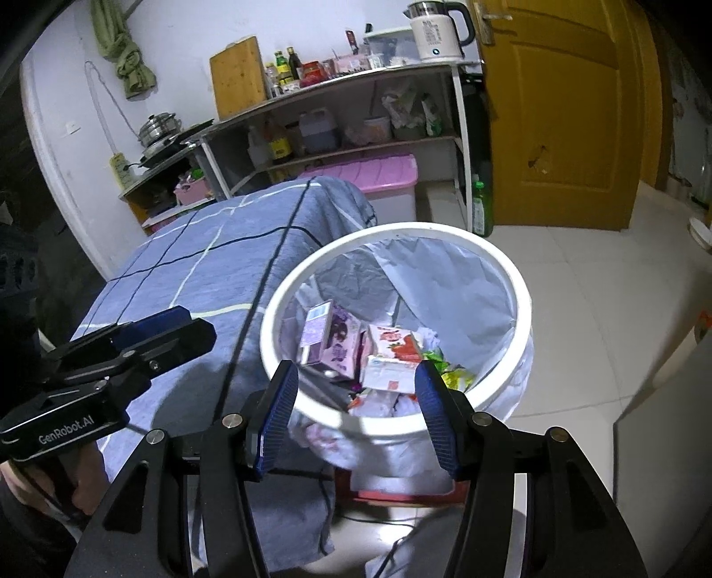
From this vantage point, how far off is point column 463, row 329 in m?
~0.298 meters
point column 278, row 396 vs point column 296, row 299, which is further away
point column 296, row 299
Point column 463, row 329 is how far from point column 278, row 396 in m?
~0.257 meters
